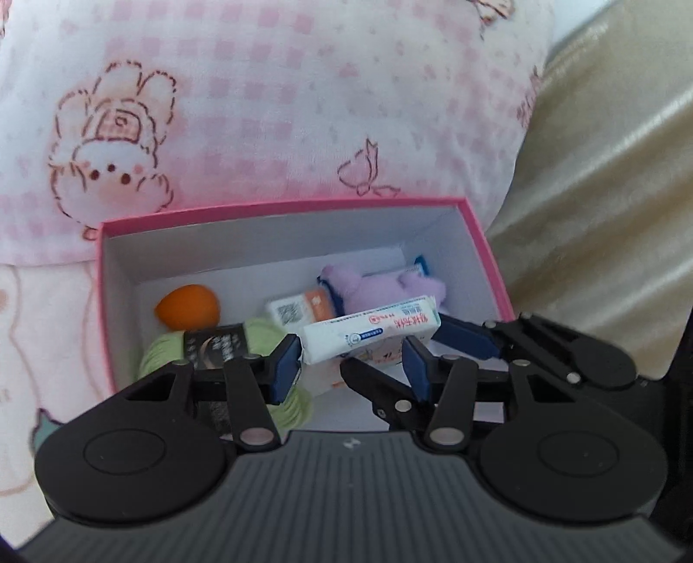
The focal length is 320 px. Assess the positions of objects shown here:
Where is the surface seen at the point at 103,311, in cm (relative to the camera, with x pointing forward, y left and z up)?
(12.7, 12.4, -2.2)

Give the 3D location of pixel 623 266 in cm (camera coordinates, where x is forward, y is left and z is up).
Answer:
(38.4, -43.9, 0.3)

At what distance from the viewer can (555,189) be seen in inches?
19.09

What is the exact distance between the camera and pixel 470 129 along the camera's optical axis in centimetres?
29.7

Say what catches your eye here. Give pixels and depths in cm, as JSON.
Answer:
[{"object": "pink box", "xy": [104, 303], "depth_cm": 13.0}, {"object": "pink checked pillow", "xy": [282, 100], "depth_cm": 21.3}]

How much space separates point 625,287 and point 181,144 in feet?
1.96

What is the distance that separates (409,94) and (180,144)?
190 millimetres

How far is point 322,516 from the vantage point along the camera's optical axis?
0.04m

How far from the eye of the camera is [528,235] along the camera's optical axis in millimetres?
570

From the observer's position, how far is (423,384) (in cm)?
10.6

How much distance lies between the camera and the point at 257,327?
0.667ft

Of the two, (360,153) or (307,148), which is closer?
(307,148)

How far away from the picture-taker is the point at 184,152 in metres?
0.20

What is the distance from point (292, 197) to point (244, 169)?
0.05 metres

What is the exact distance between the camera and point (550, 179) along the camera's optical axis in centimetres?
48.6

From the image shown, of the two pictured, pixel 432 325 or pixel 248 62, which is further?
pixel 248 62

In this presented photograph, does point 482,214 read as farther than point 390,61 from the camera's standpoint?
Yes

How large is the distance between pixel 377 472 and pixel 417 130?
0.930ft
